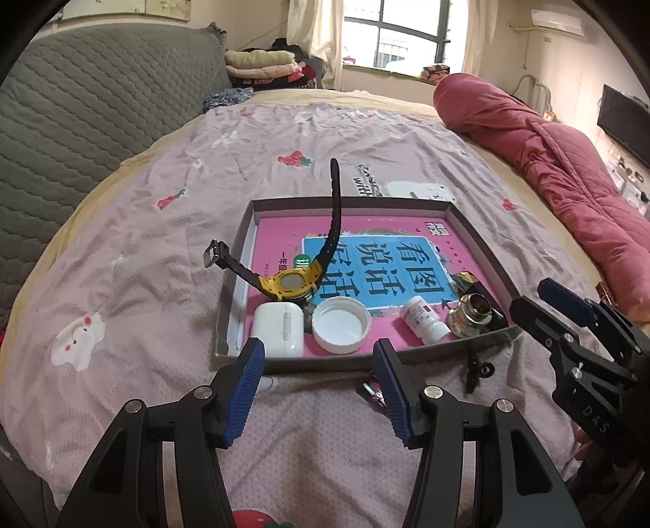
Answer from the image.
Measured from the camera, the farther of the yellow watch at column 291, row 284 and the surface at column 279, row 174 is the surface at column 279, row 174.
From the camera's viewpoint, the closer of the white earbud case at column 279, row 330 and the shallow tray at column 479, row 240 is the white earbud case.
Of the surface at column 252, row 130 and the surface at column 504, row 203, the one with the larger depth is the surface at column 252, row 130.
The estimated depth of the surface at column 308, row 162 from the camera is 47.6 centimetres.
The surface at column 486, row 125 lies at roughly 70.3 centimetres from the camera.
